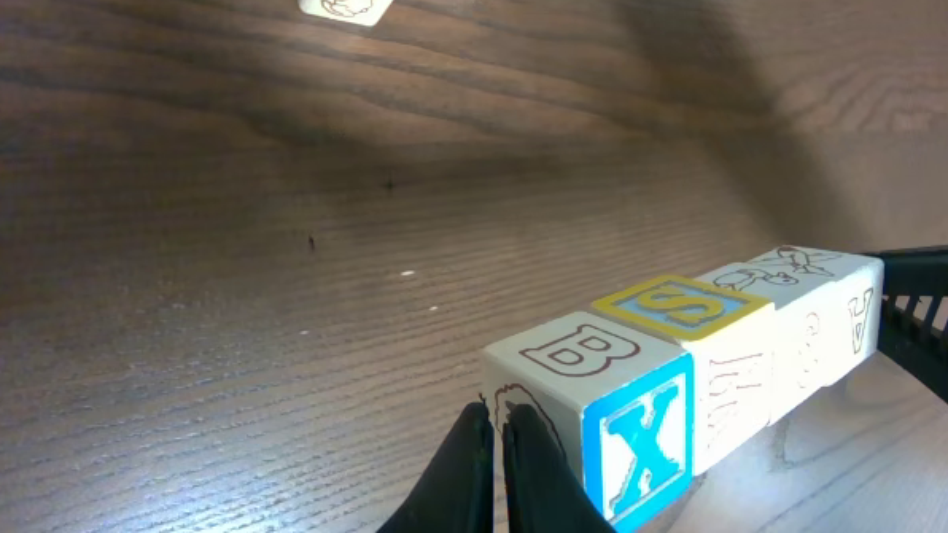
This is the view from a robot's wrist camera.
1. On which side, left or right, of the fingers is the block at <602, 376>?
right
